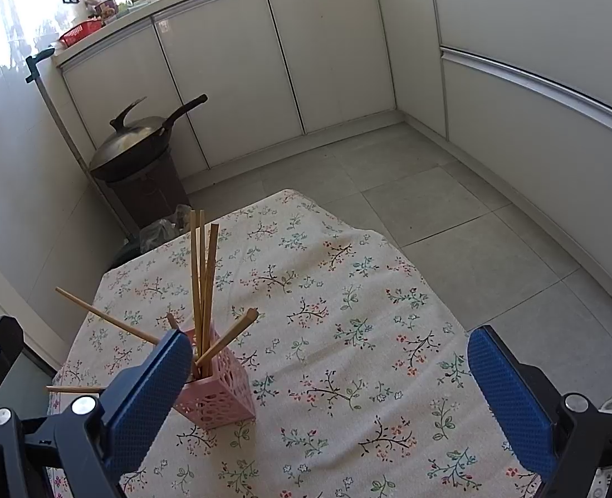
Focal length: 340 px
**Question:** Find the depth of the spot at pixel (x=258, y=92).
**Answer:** Maybe 1174 mm.

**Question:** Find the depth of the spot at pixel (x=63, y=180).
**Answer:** Maybe 881 mm.

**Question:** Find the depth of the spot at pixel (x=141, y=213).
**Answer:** Maybe 1077 mm.

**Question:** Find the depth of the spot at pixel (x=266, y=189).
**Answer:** Maybe 1252 mm.

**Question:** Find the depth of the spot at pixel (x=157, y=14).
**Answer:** Maybe 899 mm.

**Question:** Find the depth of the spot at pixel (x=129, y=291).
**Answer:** Maybe 569 mm.

